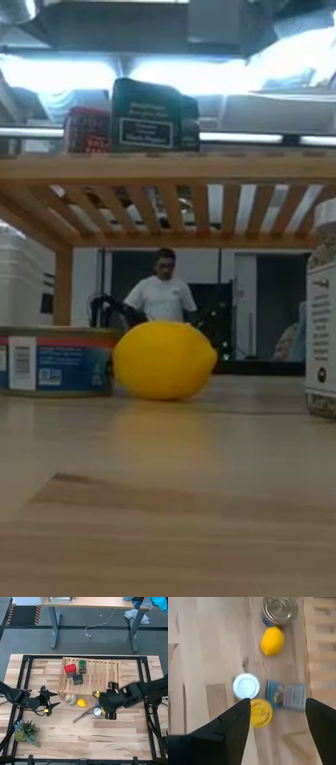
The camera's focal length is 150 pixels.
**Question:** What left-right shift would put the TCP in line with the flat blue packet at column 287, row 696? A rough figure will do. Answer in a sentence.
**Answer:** Taken left-right from the claw, the flat blue packet at column 287, row 696 is located 39 mm to the right.

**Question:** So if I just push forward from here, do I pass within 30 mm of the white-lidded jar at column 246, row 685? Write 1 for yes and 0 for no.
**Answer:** 0

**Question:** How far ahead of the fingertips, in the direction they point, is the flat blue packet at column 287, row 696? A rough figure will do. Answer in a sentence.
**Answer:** The remaining forward travel before the fingers are even with the flat blue packet at column 287, row 696 is 216 mm.

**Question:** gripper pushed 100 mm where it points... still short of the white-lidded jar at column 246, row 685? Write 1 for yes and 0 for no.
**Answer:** 1

